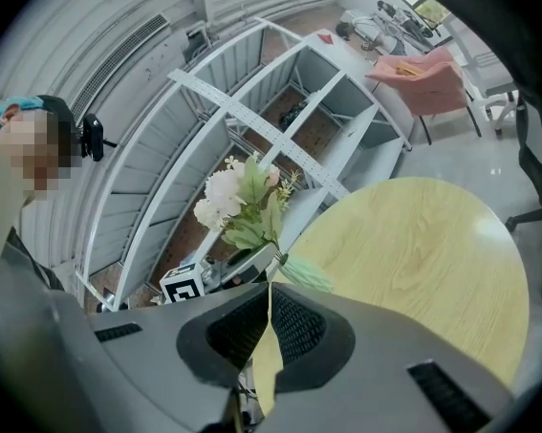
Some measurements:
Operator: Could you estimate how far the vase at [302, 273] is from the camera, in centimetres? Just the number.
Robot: 24.4
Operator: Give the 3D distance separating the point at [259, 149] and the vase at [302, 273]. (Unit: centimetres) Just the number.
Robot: 135.7
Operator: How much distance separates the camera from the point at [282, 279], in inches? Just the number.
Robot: 19.3
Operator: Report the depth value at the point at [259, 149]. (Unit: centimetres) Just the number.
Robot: 135.0
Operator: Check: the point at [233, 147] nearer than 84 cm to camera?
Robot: No
